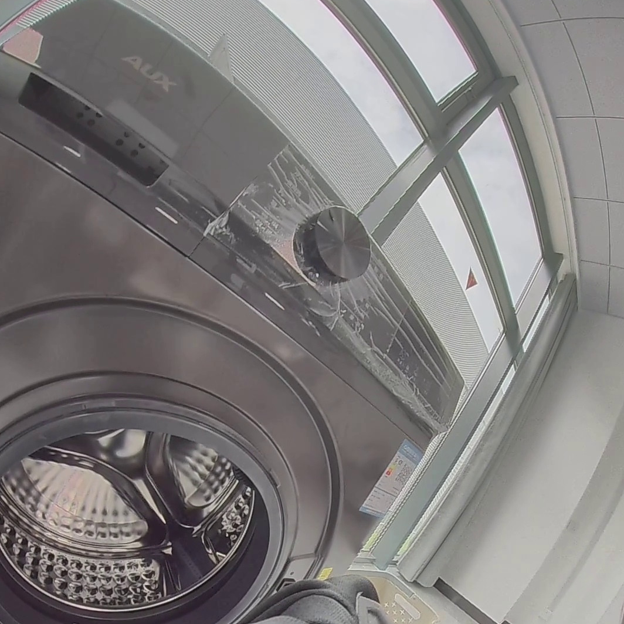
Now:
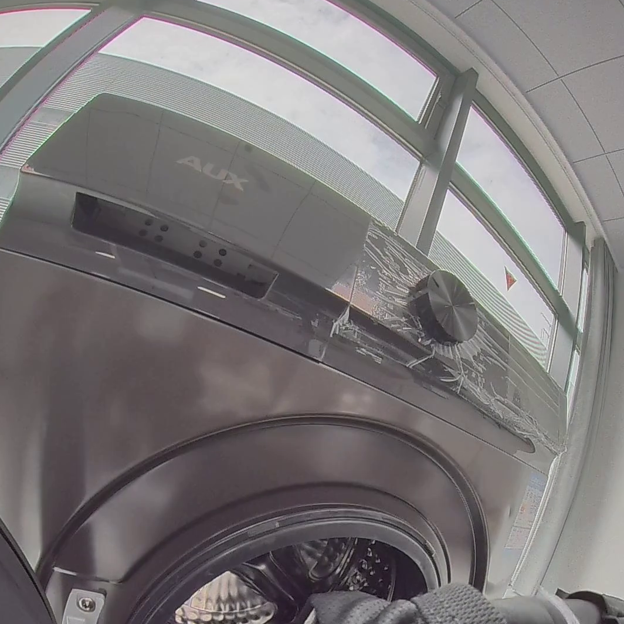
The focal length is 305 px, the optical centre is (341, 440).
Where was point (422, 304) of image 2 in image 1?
[310, 232]
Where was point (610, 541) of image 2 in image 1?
[496, 546]
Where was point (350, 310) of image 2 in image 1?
[229, 215]
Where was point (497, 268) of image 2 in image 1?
[464, 265]
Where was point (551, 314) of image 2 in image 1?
[501, 324]
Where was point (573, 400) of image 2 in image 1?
[496, 409]
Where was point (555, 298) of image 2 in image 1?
[509, 312]
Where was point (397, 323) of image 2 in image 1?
[276, 241]
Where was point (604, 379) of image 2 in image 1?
[531, 400]
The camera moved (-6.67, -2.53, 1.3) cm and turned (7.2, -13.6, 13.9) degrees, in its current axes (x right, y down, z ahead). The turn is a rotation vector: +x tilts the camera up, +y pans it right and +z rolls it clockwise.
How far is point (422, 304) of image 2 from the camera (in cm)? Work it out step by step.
Same point in image 1: (310, 232)
Lens distortion: too large to triangulate
Depth by eye ≈ 21.4 cm
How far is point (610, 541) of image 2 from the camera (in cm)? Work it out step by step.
Same point in image 1: (496, 546)
Lens distortion: too large to triangulate
Depth by eye ≈ 157.6 cm
